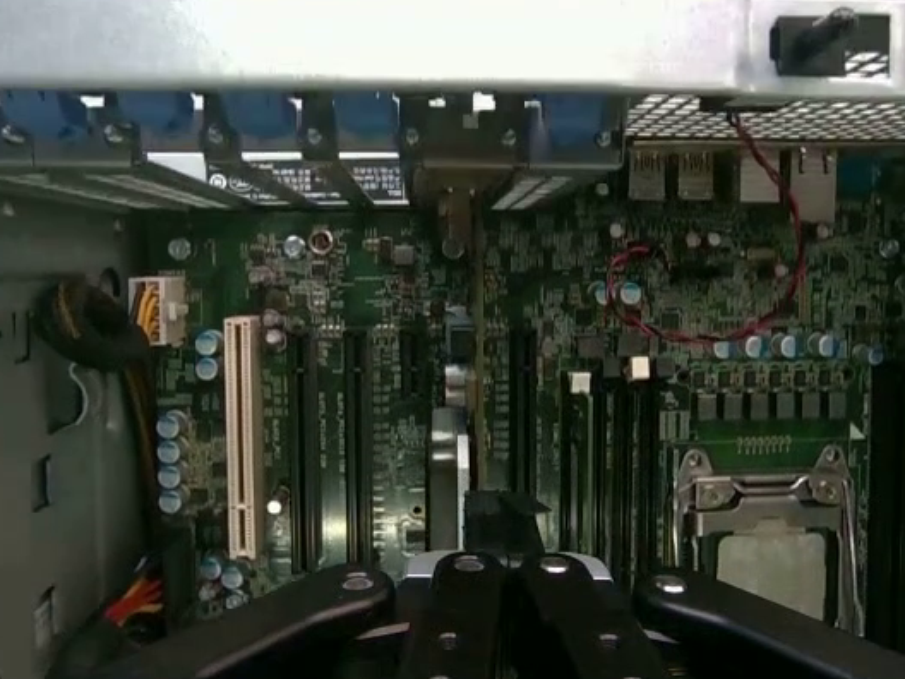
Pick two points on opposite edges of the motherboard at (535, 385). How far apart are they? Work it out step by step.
True span ≈ 27.2 cm
Edge pixels: (159, 378), (870, 392)
Span in pixels = sqrt((870 - 159)^2 + (392 - 378)^2) = 711 px
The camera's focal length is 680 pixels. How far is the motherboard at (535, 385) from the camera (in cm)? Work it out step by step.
Distance from the camera = focal length * true span / span in pixels = 680 * 27.2 / 711 = 26.0 cm
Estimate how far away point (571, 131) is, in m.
0.14
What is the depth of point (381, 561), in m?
0.25
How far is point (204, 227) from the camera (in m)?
0.25
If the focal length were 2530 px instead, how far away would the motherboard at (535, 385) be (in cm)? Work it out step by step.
Distance from the camera = focal length * true span / span in pixels = 2530 * 27.2 / 711 = 96.8 cm
